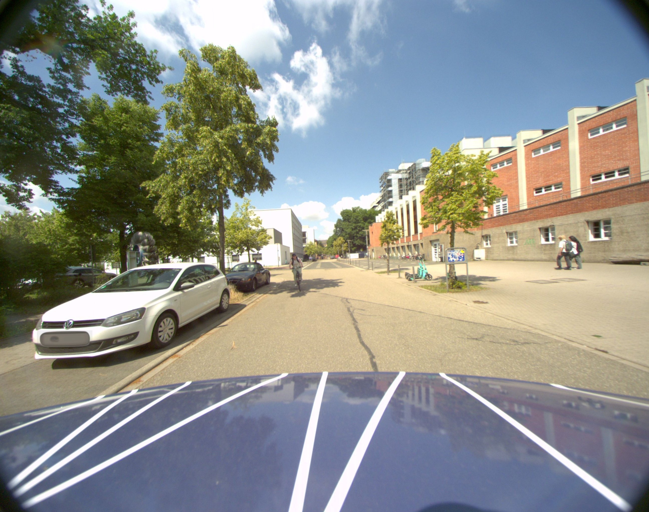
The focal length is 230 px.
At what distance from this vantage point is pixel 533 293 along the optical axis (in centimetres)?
771

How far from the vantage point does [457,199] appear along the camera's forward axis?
928 centimetres

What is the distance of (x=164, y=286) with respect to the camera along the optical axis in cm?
602

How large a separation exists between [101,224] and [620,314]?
1048 inches

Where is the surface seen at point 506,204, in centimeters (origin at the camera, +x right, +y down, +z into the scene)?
(1737, -518, 2194)

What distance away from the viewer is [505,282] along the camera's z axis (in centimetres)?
1031

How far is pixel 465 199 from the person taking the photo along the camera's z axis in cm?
869

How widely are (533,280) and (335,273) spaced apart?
43.8ft

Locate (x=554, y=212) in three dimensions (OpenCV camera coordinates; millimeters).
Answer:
(15585, -3139, 15528)

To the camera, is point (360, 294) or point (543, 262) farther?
point (543, 262)

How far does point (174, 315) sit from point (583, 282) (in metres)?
13.5

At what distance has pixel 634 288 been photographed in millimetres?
7325

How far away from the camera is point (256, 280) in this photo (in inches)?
415

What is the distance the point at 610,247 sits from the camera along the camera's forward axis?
41.2 ft

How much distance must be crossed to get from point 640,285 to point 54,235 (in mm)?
44601

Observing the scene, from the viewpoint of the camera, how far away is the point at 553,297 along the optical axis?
6.95 m

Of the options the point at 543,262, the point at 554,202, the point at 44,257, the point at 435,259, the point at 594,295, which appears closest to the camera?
the point at 594,295

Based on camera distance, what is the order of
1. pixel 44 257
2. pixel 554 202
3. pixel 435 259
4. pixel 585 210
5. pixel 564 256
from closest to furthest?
1. pixel 44 257
2. pixel 564 256
3. pixel 585 210
4. pixel 554 202
5. pixel 435 259

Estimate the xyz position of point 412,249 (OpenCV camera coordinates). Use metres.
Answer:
(14.59, -1.48, 38.22)

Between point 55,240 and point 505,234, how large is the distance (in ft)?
156

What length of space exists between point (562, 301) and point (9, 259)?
1771 cm

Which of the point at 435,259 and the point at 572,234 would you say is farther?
the point at 435,259
